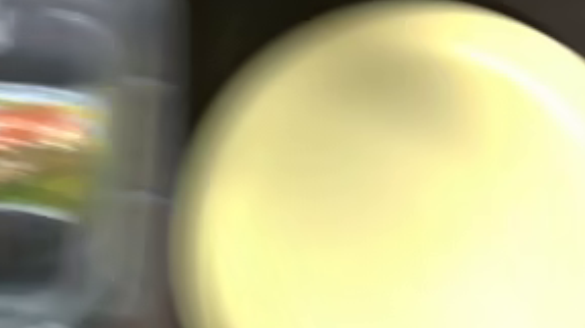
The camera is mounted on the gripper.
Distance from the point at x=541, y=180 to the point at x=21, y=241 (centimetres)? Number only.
20.5
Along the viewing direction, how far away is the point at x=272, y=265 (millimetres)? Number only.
259
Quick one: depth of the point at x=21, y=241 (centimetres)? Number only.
24.3
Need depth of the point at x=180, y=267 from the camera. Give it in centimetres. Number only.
25.3
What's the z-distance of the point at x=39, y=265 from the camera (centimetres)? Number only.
24.4
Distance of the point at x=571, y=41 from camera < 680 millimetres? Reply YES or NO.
YES
